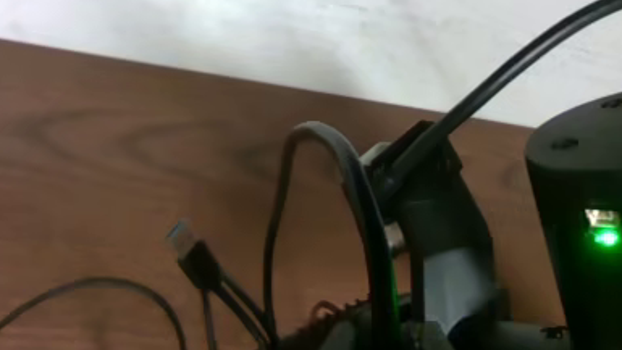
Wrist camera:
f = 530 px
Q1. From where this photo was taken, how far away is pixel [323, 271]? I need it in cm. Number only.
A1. 53

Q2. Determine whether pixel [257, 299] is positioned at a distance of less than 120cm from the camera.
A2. yes

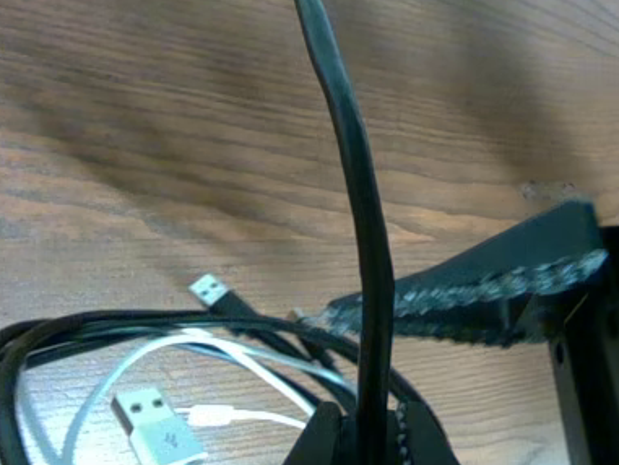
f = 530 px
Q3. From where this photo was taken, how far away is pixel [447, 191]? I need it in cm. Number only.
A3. 41

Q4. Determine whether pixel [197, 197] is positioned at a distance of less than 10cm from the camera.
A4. no

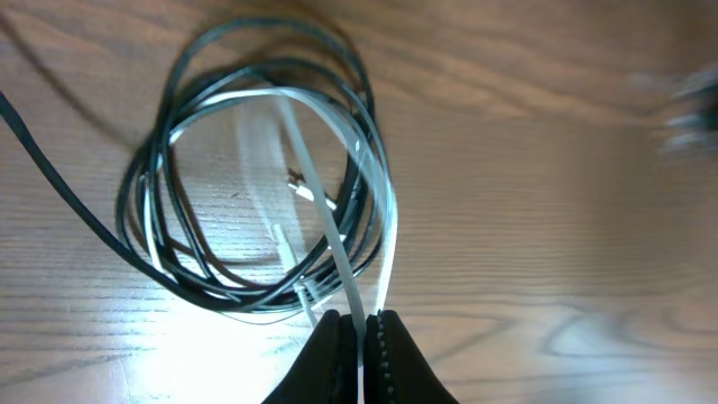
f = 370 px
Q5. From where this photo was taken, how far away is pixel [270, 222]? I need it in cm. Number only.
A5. 24

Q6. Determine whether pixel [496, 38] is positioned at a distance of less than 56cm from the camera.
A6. yes

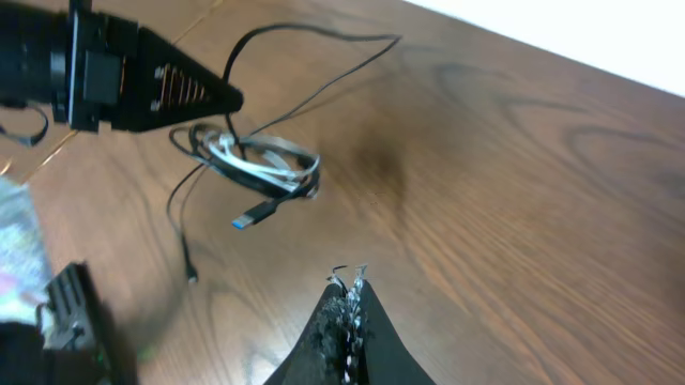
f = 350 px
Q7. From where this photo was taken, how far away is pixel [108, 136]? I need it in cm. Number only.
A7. 76

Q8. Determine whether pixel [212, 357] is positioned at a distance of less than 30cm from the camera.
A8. no

